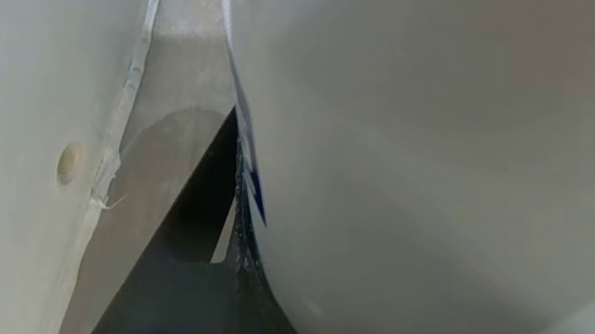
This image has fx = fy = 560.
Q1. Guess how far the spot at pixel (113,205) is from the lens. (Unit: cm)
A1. I'd estimate 26.6 cm.

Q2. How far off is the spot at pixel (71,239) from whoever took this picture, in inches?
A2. Close to 10.0 in.

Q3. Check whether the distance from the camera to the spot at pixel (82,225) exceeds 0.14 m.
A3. Yes

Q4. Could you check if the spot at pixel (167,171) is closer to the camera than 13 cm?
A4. No

